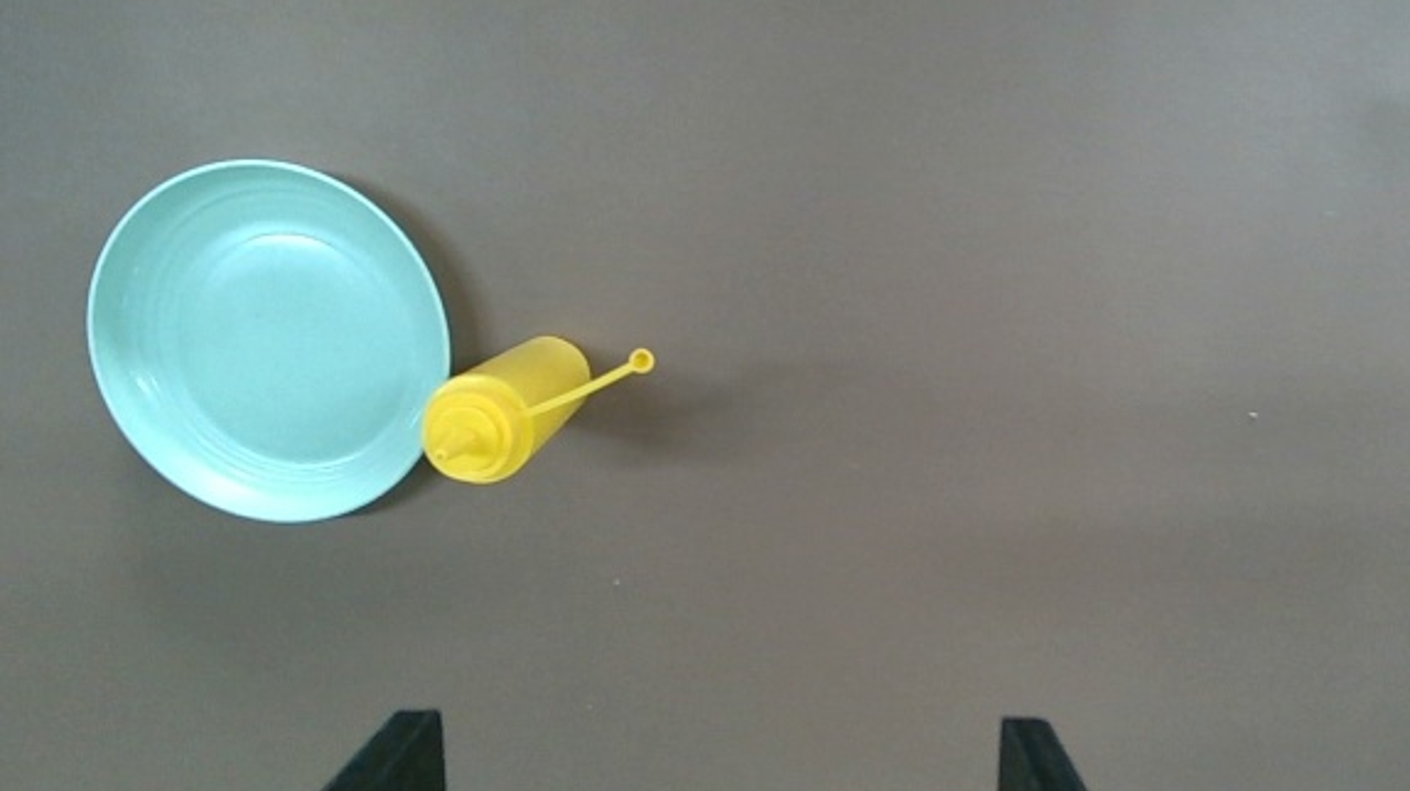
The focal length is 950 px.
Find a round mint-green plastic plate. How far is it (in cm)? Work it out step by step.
Location: (264, 315)
Edge pixels: (206, 501), (325, 175)
Span in the image = √((325 − 206)² + (501 − 175)²) = 347 px
Real span ≈ 19.7 cm
Depth = focal length × real span / span in the image = 950 × 19.7 / 347 = 53.9 cm
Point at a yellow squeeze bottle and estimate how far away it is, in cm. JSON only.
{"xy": [494, 413], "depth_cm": 39.1}
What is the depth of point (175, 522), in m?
0.558
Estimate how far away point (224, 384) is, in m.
0.538
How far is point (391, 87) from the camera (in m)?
0.511
